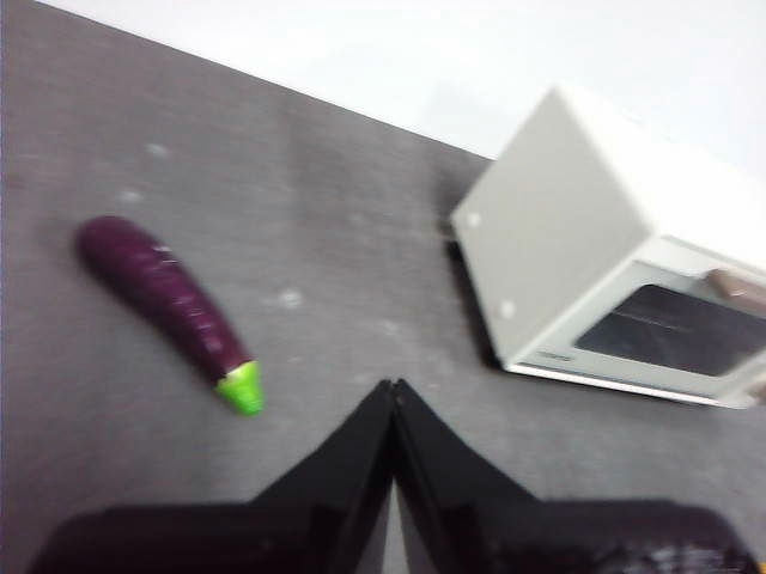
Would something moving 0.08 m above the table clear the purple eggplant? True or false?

True

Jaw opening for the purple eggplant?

0.036 m

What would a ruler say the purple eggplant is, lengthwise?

0.157 m

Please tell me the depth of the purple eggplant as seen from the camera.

0.350 m

